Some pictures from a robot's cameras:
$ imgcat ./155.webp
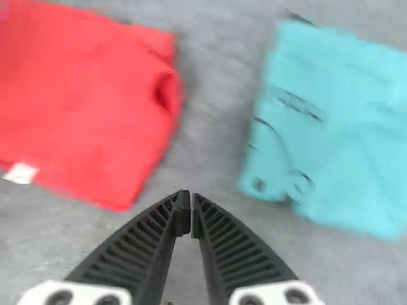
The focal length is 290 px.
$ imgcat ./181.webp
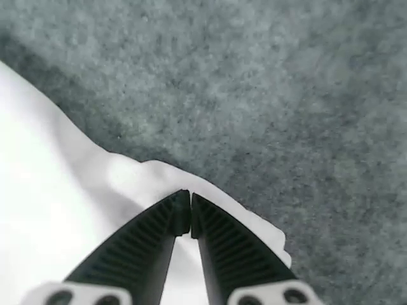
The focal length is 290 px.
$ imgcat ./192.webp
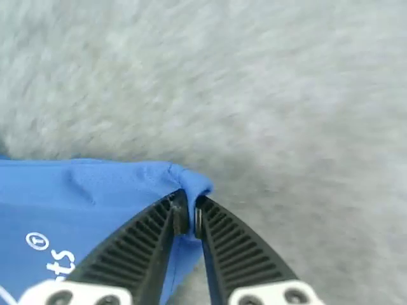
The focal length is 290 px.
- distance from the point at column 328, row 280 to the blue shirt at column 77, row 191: 8.2 inches
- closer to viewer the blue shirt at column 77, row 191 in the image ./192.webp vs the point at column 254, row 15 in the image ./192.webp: the blue shirt at column 77, row 191 in the image ./192.webp
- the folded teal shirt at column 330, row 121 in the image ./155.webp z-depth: 10.3 inches
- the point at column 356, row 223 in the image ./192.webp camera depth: 9.6 inches
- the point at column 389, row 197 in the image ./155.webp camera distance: 9.3 inches
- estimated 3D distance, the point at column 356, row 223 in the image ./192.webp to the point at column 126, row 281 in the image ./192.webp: 8.7 inches
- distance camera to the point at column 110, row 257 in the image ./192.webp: 3.5 inches
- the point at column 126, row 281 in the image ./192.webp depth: 3.2 inches
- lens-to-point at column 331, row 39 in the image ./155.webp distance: 10.0 inches
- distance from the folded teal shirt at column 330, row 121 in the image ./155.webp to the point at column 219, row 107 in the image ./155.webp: 4.1 inches
